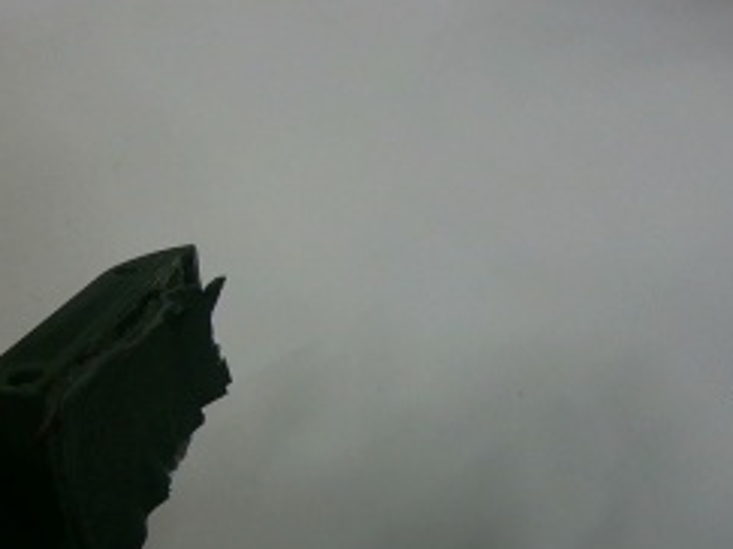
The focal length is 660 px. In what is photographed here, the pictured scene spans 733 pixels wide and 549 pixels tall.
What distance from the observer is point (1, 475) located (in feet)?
0.218

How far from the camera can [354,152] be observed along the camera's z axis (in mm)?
230

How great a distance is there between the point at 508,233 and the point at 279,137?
9.1 cm

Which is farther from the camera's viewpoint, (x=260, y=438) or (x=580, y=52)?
(x=580, y=52)

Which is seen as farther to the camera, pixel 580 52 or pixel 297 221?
pixel 580 52

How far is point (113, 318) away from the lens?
77mm

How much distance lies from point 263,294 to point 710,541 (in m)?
0.129

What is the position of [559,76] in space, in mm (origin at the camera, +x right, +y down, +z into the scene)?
(78, -79, 255)

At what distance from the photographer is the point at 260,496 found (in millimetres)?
153

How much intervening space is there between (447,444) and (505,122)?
0.130 m

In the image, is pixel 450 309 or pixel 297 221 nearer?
pixel 450 309

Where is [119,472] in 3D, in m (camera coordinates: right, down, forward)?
(-0.027, 0.022, 0.074)

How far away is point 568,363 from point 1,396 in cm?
13.9

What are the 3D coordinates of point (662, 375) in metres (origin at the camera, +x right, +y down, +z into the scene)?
(0.078, 0.027, 0.168)

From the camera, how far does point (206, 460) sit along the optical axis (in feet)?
0.522

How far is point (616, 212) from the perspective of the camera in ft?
0.676

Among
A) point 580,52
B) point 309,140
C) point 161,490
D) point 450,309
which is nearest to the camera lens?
point 161,490

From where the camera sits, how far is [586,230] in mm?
202

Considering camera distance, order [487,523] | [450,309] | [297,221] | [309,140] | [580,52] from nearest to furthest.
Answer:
1. [487,523]
2. [450,309]
3. [297,221]
4. [309,140]
5. [580,52]

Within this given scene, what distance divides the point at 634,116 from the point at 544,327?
108mm

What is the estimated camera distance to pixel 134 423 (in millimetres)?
76

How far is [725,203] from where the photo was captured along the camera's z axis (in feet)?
0.679

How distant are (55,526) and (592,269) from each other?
0.161 m
